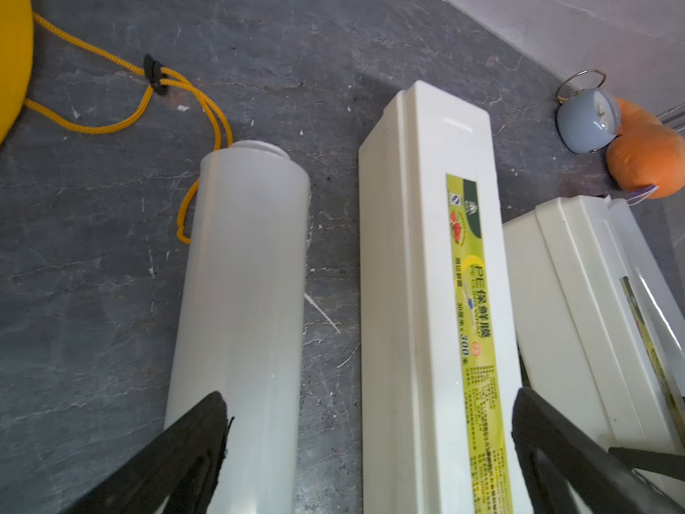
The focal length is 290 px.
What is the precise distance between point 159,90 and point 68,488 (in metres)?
0.221

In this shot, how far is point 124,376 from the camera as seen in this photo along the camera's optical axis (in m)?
0.181

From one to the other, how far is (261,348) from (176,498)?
0.235 ft

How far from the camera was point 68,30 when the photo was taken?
0.659 ft

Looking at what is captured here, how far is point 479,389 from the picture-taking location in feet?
0.527

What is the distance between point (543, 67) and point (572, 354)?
449 millimetres

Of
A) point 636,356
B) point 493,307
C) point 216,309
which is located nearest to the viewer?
point 216,309

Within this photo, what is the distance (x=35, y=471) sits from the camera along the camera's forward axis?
162 mm

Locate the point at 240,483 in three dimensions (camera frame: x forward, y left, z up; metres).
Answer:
(0.142, 0.046, -0.097)

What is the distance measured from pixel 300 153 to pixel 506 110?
0.314 metres

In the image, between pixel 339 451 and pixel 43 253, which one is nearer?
pixel 43 253

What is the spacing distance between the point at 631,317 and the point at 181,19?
409mm

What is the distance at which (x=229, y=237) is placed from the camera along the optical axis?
0.159 meters

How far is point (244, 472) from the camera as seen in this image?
0.469 ft

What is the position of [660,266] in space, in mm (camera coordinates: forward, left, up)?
(476, -581, -16)

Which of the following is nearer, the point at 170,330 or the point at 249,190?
the point at 249,190

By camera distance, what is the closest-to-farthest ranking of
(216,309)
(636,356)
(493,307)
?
1. (216,309)
2. (493,307)
3. (636,356)

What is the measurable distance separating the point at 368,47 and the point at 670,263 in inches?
26.31

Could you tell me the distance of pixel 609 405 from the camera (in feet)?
0.703

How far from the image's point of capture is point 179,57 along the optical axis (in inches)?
8.83

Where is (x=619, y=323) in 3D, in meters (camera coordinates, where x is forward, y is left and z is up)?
(0.208, -0.216, -0.048)

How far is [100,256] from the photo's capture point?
187 mm

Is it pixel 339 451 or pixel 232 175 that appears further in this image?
pixel 339 451
